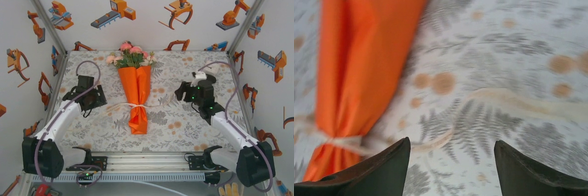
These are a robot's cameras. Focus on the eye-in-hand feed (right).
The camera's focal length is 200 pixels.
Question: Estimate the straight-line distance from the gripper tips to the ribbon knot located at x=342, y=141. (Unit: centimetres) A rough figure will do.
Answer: 23 cm from the fingertips.

